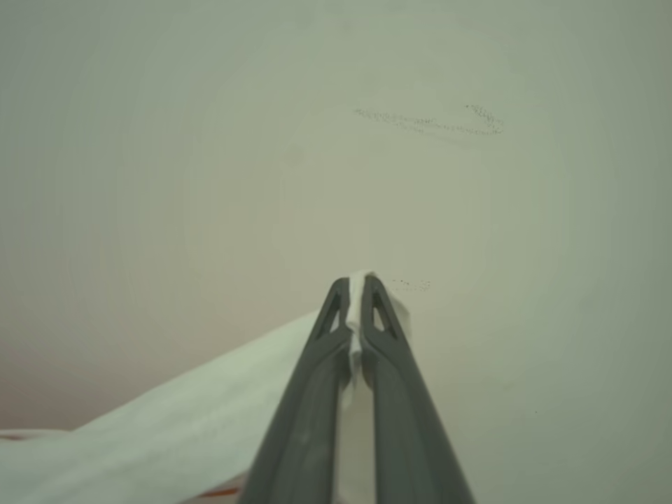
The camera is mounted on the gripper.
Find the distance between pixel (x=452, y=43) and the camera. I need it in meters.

0.264

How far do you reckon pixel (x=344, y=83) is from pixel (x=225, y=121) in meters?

0.102

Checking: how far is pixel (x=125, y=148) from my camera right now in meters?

0.318

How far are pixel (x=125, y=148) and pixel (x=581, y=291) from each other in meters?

0.417

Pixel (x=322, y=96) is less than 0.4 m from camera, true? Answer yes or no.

yes

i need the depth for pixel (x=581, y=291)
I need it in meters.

0.277

